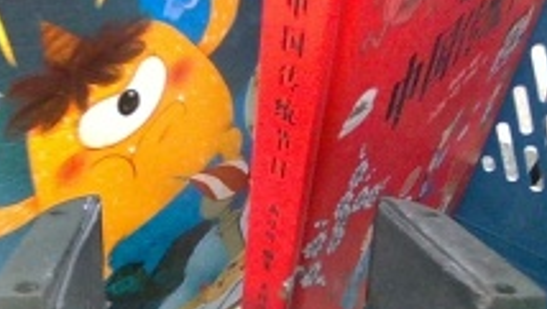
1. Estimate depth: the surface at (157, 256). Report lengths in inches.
I'd estimate 8.2 in.
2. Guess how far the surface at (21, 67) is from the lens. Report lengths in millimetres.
Roughly 140 mm from the viewpoint.
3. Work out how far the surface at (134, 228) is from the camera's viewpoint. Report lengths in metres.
Looks like 0.192 m.
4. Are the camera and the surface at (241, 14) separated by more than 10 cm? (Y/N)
Y
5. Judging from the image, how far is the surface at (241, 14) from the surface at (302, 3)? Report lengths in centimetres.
The distance is about 11.0 cm.
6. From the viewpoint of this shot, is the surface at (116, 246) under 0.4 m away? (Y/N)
Y
